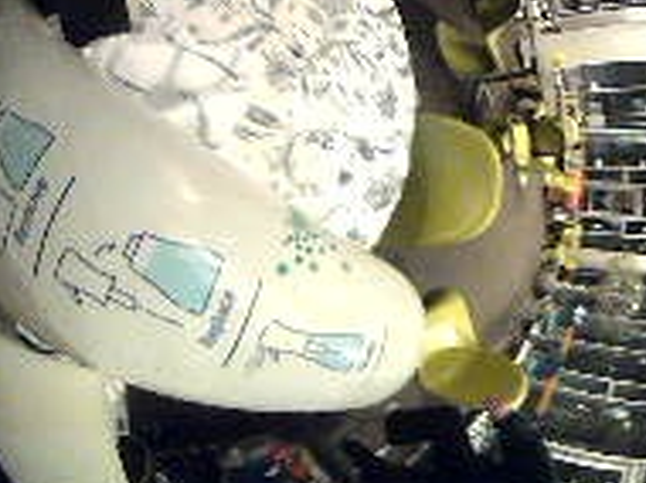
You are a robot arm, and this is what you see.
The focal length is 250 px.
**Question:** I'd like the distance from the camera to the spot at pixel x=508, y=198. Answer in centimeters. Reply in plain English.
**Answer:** Along the camera's viewing axis, the spot at pixel x=508, y=198 is 245.6 centimeters out.

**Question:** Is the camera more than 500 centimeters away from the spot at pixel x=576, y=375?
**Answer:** Nope.

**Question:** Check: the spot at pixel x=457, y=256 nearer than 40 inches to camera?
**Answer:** Nope.

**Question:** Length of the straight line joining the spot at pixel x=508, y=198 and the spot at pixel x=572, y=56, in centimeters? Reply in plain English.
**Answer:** In the real scene, the spot at pixel x=508, y=198 and the spot at pixel x=572, y=56 are separated by 283.3 centimeters, point to point.

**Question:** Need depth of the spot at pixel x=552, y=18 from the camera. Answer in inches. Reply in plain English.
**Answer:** The depth of the spot at pixel x=552, y=18 is 76.3 inches.

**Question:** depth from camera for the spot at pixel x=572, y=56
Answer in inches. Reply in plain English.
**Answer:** The depth of the spot at pixel x=572, y=56 is 79.1 inches.

